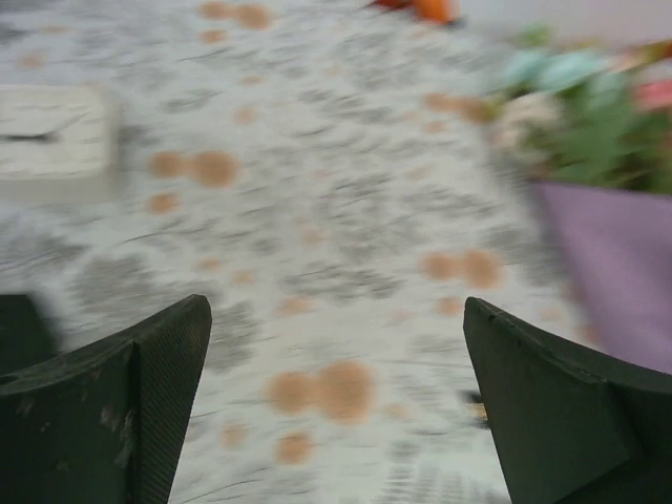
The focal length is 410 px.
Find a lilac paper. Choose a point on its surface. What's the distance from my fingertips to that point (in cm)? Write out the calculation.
Where the fingertips would meet: at (335, 304), depth ≈ 14.9 cm
Lilac paper: at (614, 233), depth ≈ 36.3 cm
Forward = object depth - fingertip depth = 36.3 - 14.9 = 21.4 cm
Right of the fingertips ≈ 25.1 cm
Down from the fingertips ≈ -3.6 cm
Distance = √(forward² + right² + down²) = √(21.4² + 25.1² + (-3.6)²) = 33.2 cm
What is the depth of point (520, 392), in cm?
10.2
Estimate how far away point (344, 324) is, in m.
0.34
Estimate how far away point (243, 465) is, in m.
0.28
